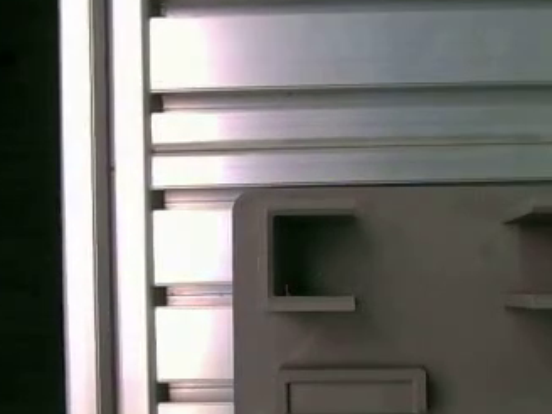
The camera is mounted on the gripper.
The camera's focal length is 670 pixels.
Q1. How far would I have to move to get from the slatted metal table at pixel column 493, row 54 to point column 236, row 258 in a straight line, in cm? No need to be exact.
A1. ~13 cm.

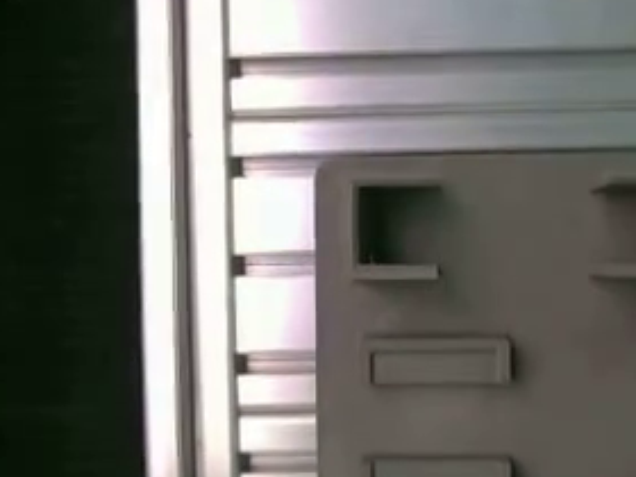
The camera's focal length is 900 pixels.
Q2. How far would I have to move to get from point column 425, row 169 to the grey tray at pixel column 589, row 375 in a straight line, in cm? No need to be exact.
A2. ~10 cm.

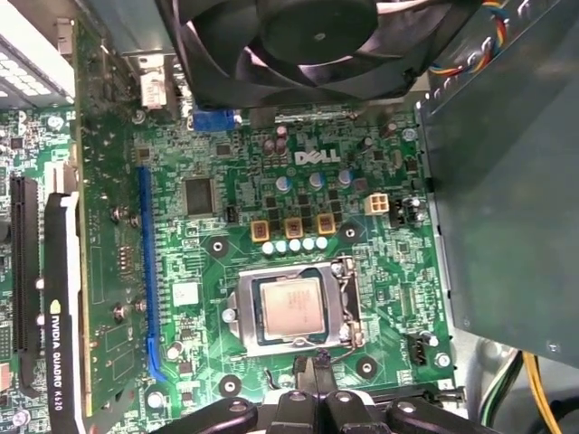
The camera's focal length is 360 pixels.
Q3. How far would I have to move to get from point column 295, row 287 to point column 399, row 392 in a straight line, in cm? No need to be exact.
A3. ~8 cm.

